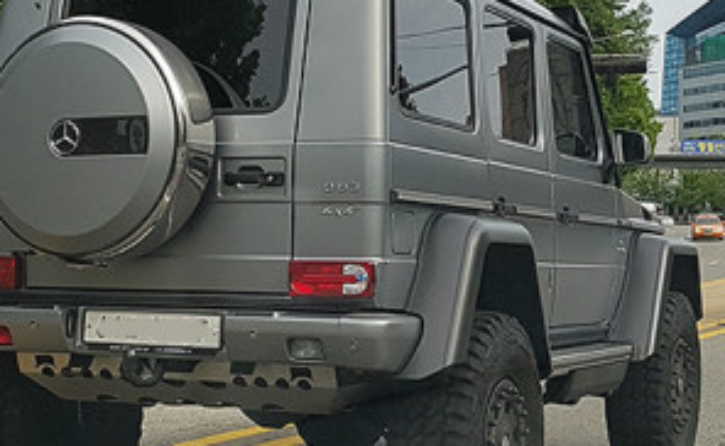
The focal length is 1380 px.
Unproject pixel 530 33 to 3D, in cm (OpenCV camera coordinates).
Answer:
(75, -85, 613)

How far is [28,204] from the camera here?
187 inches

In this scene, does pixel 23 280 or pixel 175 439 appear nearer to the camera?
pixel 23 280

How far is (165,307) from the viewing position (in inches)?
189

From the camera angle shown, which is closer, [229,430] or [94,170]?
[94,170]

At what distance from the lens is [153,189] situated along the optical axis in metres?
4.58

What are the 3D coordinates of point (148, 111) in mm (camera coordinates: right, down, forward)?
(-701, -366, 4570)

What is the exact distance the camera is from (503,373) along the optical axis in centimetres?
494

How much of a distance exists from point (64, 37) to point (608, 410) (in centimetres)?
366

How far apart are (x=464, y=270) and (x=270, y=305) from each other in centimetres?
68

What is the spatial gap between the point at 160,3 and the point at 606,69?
660 cm

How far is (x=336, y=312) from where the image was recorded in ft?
15.0

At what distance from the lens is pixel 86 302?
16.2ft

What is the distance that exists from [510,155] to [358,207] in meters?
1.27

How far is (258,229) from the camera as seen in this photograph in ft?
15.4

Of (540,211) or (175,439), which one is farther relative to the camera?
(175,439)

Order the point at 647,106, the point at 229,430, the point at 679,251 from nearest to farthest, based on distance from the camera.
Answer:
the point at 679,251 < the point at 229,430 < the point at 647,106

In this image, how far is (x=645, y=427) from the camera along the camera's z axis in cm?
700

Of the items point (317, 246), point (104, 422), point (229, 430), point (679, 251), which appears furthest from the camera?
point (229, 430)

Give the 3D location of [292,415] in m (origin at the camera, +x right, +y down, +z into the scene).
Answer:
(-0.28, 0.76, 5.56)

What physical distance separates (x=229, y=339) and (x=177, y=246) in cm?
41

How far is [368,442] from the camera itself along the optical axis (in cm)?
757

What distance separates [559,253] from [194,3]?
6.57ft
